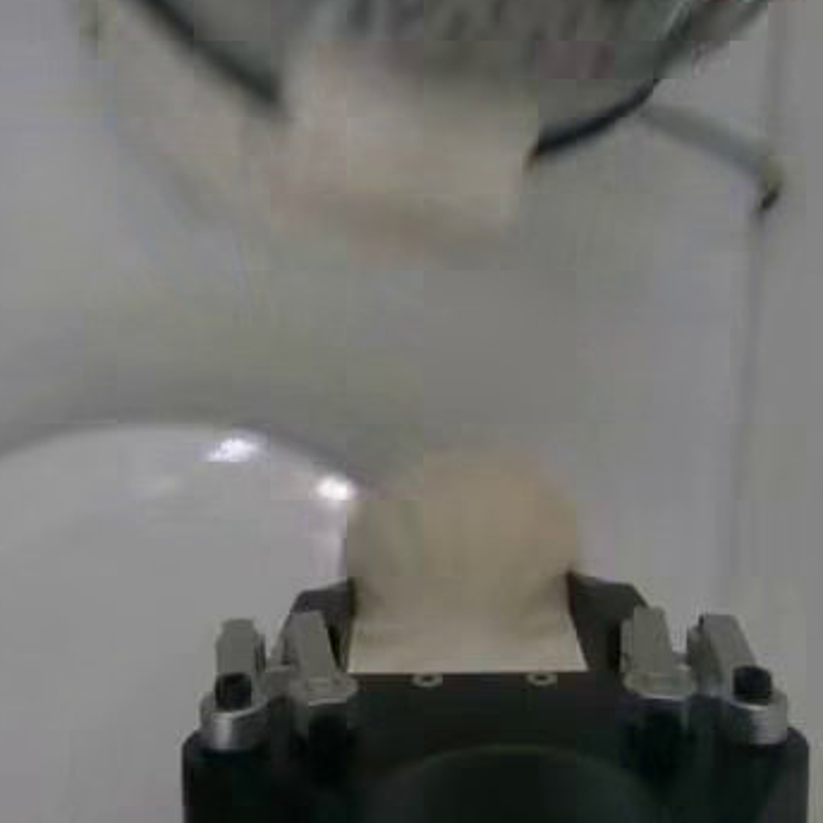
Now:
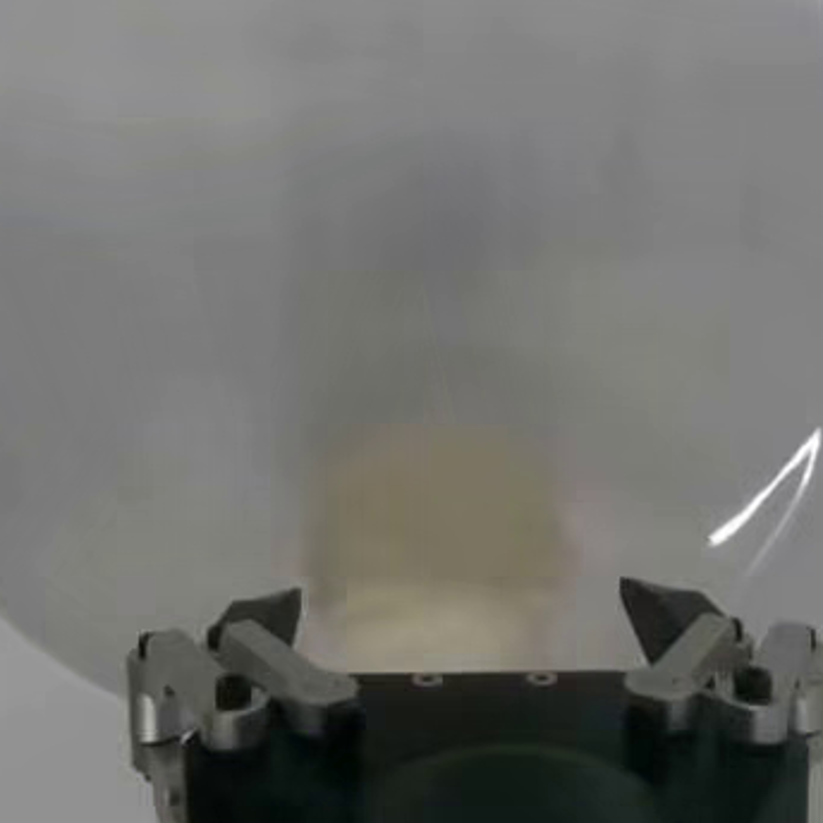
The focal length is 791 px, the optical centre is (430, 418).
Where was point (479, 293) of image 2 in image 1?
hidden
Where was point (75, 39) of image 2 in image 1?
[16, 583]
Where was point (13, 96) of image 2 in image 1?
out of view
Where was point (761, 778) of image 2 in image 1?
on the gripper
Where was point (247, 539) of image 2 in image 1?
out of view
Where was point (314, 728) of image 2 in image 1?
on the gripper
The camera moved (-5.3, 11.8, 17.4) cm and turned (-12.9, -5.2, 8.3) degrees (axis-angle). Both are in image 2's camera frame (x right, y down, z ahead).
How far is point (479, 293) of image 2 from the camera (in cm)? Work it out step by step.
In image 1: hidden, so can't triangulate
Depth by eye ≈ 24.9 cm
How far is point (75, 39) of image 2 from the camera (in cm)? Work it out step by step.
In image 1: (16, 583)
Lens distortion: small
Corrected for the turn = (16, 583) rotated by (12.9, 5.2, -8.3) degrees = (127, 449)
Parallax in y = 449 − 39 = 410 px
Pixels from centre = 449 − 418 = 31 px
Depth = (focal length × move down − pixels from centre × move ahead) ÷ parallax = (791 × 11.8 − 31 × 17.4) ÷ 410 = (9333.8 − 539.4) ÷ 410 = 8794.4 ÷ 410 = 21.4 cm
